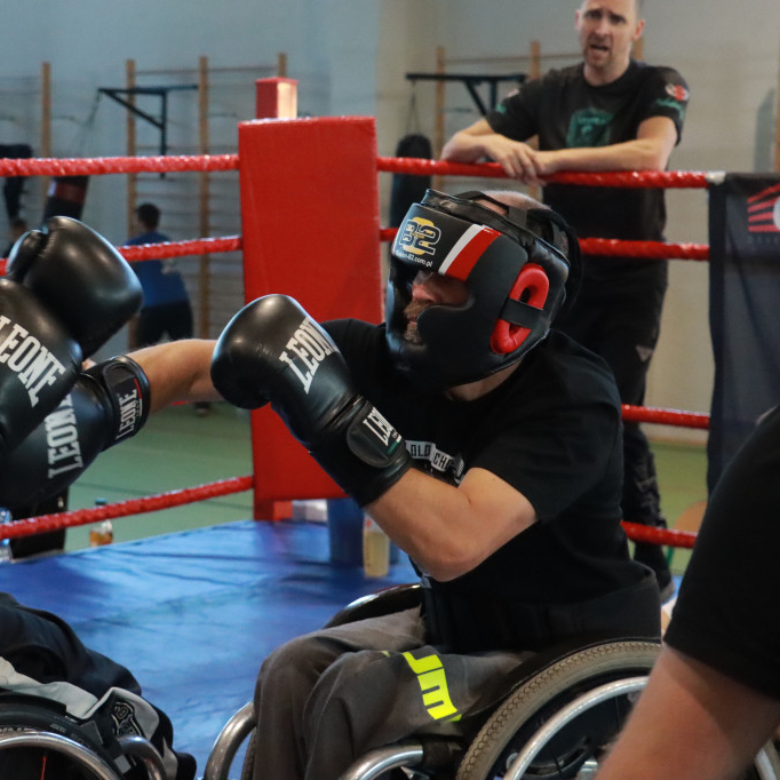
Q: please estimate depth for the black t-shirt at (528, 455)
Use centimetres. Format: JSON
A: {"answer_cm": 258.5}
